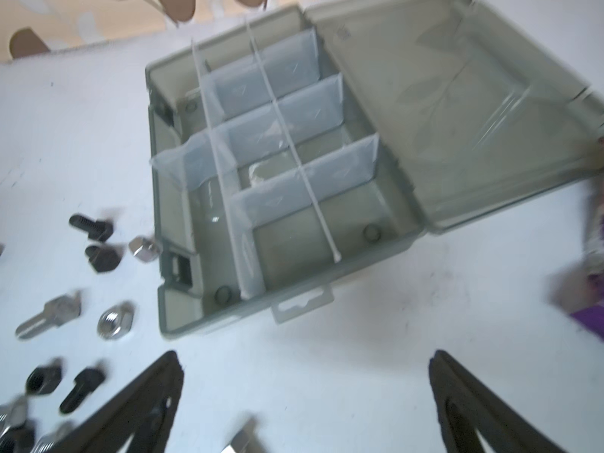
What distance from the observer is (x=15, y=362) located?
0.244m

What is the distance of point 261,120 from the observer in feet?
0.768

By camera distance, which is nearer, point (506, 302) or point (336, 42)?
point (506, 302)

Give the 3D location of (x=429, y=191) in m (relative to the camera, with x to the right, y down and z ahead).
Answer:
(0.115, -0.030, 0.228)

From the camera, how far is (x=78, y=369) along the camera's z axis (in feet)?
0.754

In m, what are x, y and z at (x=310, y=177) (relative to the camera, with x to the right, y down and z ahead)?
(0.008, -0.037, 0.205)

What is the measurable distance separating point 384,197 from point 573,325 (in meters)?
0.154

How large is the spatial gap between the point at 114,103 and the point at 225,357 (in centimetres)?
37.7

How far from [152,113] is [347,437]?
0.327 m

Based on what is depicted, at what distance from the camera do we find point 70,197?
31.3 centimetres

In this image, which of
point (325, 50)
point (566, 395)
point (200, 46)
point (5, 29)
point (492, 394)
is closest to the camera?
point (492, 394)

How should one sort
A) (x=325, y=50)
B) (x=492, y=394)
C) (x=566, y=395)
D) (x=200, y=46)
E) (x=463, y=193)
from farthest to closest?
(x=200, y=46) > (x=325, y=50) > (x=463, y=193) > (x=566, y=395) > (x=492, y=394)

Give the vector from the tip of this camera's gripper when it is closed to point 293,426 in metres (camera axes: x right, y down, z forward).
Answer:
(-0.006, 0.084, 0.087)

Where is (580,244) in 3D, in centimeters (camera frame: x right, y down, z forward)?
(21.2, 1.3, 19.0)

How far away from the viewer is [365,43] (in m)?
0.309

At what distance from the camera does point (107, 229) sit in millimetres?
274

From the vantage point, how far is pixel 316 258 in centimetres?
22.3

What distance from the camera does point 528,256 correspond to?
19.4 cm

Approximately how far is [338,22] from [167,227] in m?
0.305

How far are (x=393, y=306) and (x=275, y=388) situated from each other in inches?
4.21

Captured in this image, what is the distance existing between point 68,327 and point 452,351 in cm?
33.7

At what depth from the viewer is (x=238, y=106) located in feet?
0.977

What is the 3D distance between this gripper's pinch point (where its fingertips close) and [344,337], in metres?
0.112

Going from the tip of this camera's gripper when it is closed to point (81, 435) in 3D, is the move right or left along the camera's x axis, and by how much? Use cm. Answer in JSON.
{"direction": "left", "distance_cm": 5.1}

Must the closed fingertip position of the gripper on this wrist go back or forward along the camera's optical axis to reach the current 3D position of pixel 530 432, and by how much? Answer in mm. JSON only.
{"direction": "back", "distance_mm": 35}

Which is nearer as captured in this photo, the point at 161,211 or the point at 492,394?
the point at 492,394

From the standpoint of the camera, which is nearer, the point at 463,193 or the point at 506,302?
the point at 506,302
